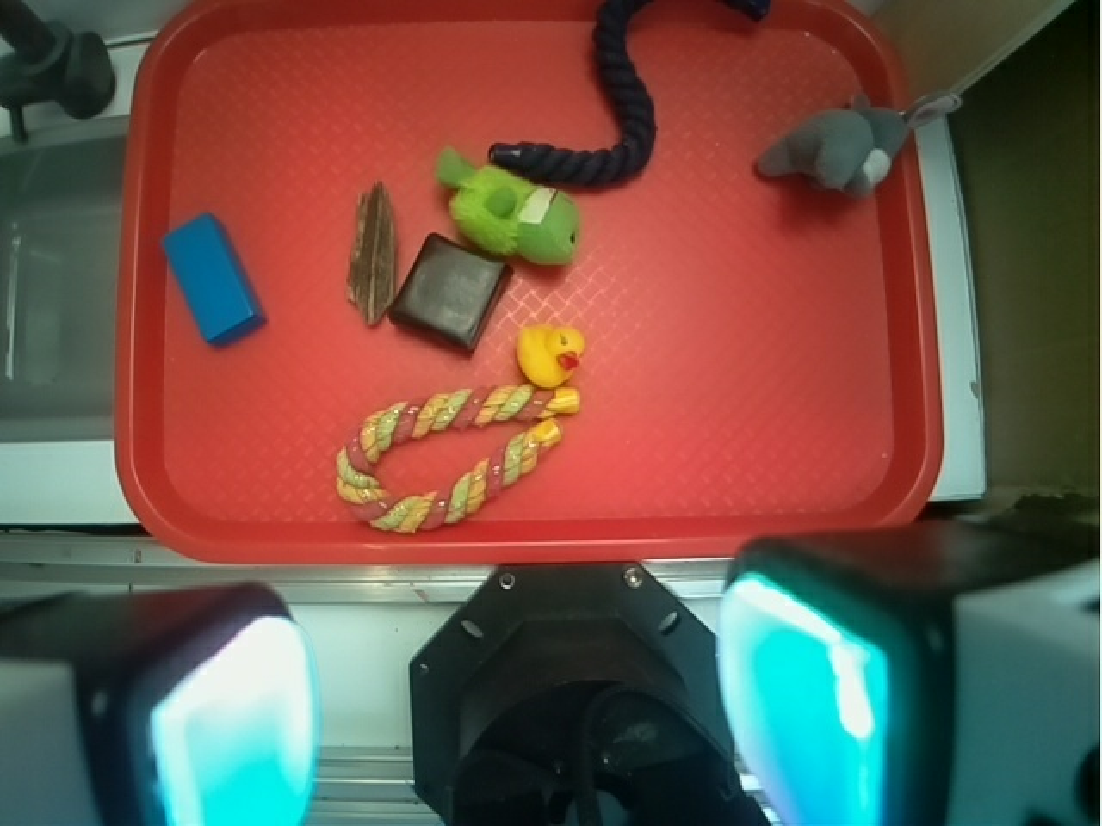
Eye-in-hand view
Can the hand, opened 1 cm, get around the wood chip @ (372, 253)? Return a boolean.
False
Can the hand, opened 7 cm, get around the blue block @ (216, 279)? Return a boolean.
True
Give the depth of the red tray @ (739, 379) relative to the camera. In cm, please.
Approximately 28.1 cm.
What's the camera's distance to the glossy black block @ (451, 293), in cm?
Approximately 26.4 cm.
